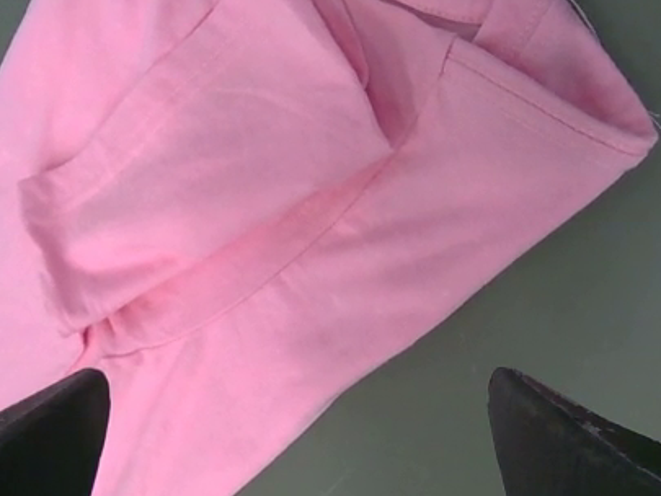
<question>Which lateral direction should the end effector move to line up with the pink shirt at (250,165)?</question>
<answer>left</answer>
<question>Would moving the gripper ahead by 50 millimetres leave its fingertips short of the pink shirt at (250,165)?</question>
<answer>yes</answer>
